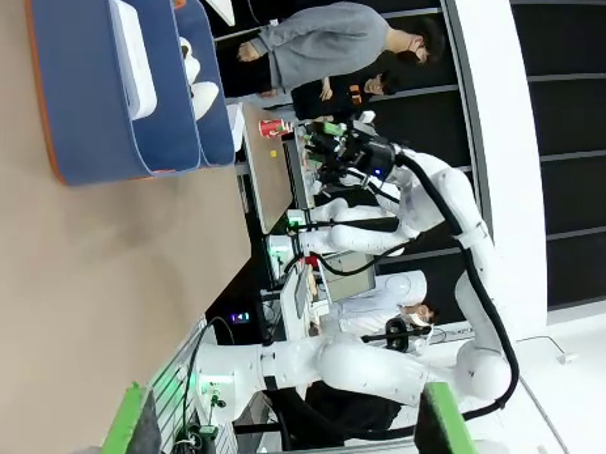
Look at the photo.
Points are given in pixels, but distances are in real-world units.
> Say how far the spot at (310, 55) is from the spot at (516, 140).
260 centimeters
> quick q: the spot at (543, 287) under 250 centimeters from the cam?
nope
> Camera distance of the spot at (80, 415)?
38 centimeters
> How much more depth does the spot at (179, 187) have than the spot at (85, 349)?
34 centimeters
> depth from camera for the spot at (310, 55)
212 centimeters
